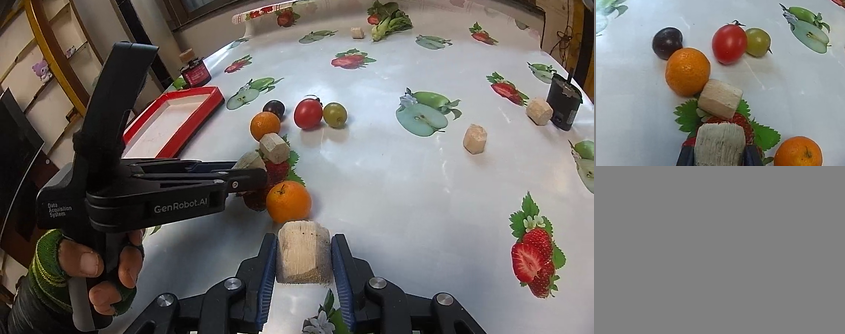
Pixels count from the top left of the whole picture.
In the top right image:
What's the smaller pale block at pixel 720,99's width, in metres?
0.026 m, roughly.

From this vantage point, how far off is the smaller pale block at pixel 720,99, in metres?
The smaller pale block at pixel 720,99 sits about 0.143 m away.

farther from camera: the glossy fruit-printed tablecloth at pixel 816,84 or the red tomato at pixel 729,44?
The glossy fruit-printed tablecloth, I'd say.

